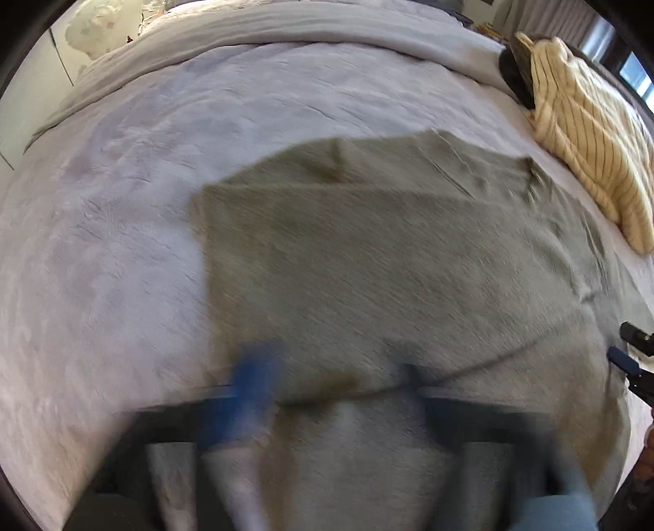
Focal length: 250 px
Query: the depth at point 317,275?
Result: Around 14.4 centimetres.
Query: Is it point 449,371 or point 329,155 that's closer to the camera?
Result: Point 449,371.
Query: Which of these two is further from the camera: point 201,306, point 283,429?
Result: Point 201,306.
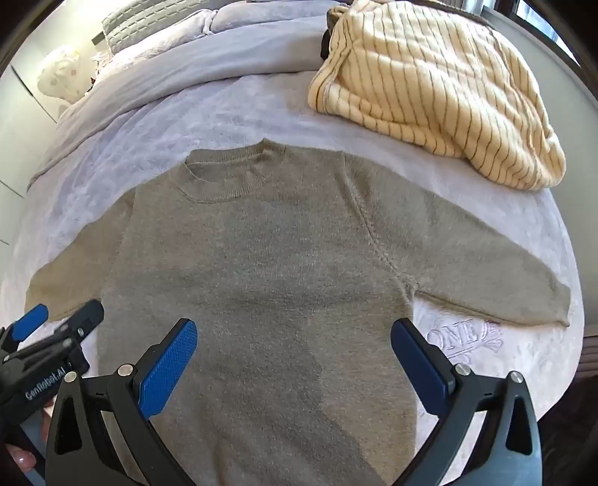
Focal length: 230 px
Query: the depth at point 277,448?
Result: Around 17.6 centimetres.
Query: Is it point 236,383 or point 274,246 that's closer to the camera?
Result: Point 236,383.
